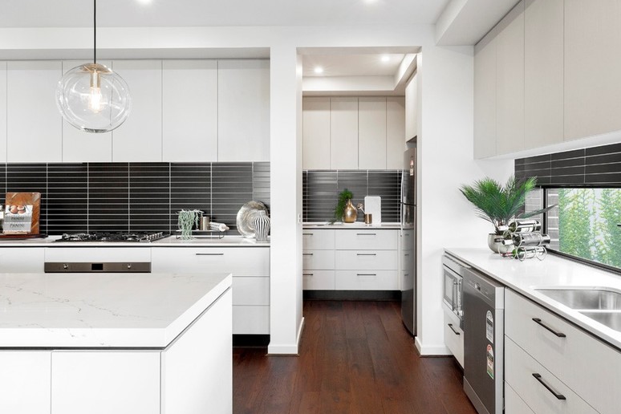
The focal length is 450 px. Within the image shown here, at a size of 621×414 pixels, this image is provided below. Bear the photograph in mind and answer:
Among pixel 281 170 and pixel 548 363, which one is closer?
pixel 548 363

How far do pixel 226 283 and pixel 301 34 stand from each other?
2119 mm

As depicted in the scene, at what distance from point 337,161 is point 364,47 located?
2.15m

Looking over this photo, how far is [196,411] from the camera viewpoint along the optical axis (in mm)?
1719

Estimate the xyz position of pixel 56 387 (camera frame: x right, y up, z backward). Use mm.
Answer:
(-779, -554, -1410)

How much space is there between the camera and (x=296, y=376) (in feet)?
10.2

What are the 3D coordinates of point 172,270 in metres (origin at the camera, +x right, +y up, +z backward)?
(-1.10, -0.50, -3.60)

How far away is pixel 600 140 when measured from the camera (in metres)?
2.02

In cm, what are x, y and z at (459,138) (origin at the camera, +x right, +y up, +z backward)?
(114, 52, -339)

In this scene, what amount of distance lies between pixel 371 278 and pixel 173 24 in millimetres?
3300

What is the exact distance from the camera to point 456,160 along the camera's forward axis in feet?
11.1

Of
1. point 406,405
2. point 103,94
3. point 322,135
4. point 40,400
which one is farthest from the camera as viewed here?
point 322,135

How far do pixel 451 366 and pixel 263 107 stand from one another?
2.52 metres

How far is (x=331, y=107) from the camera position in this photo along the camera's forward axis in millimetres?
5439

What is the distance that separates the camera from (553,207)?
116 inches

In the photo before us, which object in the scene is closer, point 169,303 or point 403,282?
point 169,303

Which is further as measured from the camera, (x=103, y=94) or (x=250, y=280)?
(x=250, y=280)

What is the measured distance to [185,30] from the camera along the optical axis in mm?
3464

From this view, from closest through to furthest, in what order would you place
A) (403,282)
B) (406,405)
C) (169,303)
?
(169,303), (406,405), (403,282)

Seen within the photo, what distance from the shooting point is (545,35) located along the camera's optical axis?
226cm

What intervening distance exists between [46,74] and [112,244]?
160cm

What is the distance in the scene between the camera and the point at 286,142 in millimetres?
3491

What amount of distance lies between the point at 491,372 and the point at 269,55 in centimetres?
273
